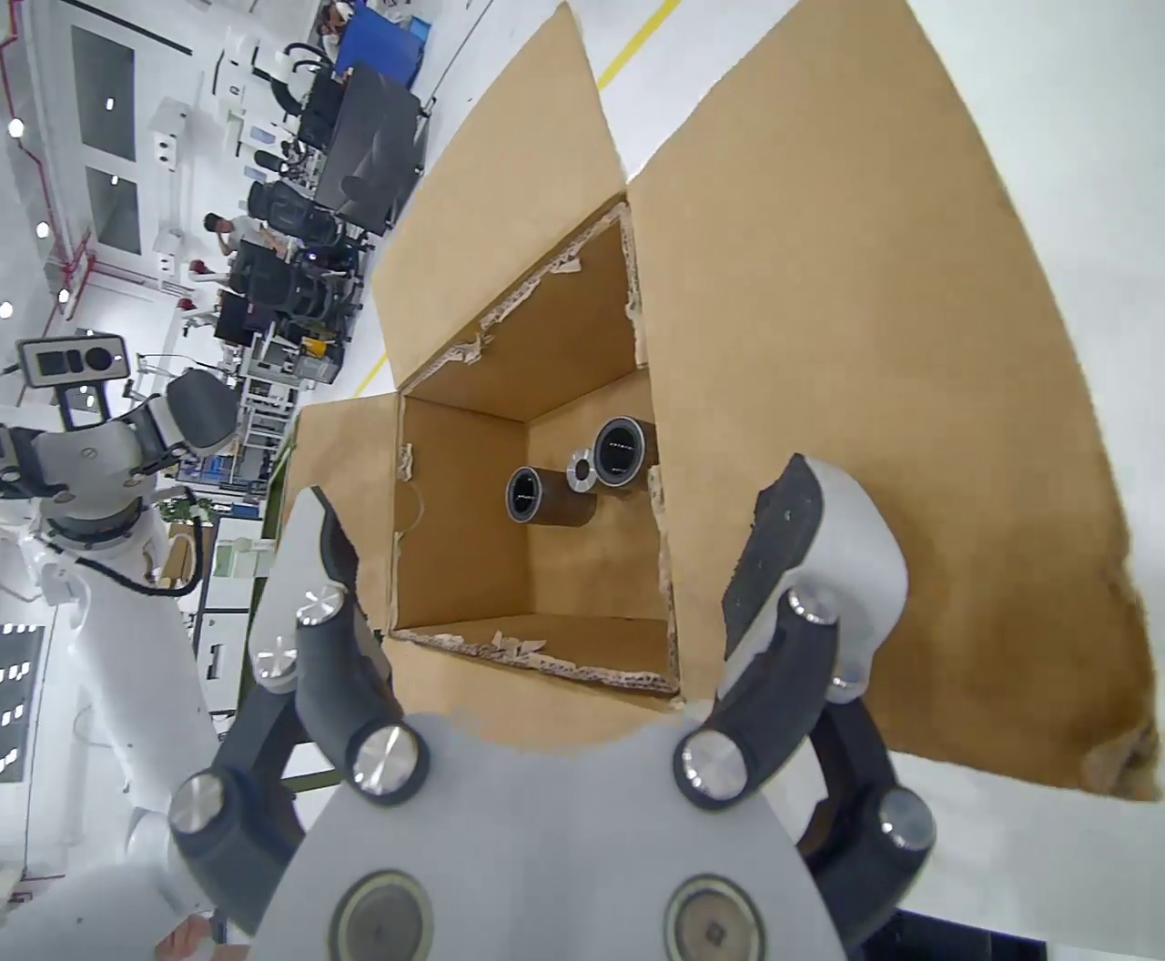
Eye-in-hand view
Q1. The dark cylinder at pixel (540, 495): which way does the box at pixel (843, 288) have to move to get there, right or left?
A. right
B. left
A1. B

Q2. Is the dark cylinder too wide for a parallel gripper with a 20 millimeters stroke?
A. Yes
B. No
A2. A

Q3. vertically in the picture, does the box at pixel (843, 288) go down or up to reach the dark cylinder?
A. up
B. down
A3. B

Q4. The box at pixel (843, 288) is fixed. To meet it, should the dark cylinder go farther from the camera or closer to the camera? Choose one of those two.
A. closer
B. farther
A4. A

